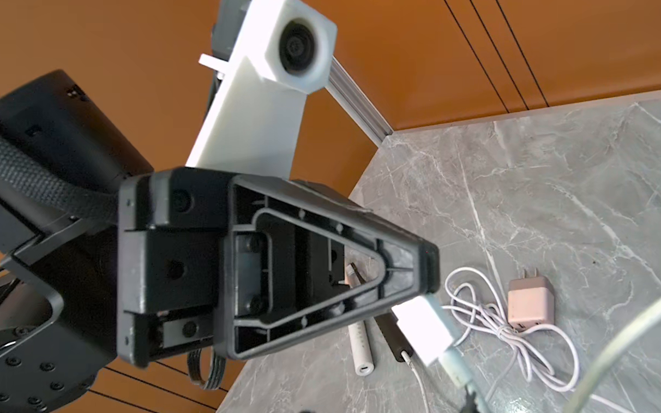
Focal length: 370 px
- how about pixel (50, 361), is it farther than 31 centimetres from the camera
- no
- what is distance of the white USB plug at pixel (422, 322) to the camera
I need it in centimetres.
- 11.5 centimetres
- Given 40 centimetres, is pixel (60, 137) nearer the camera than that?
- yes
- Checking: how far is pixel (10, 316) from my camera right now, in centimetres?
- 21.3 centimetres
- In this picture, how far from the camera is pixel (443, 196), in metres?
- 0.579 metres
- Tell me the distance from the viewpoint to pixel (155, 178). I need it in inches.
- 5.5 inches
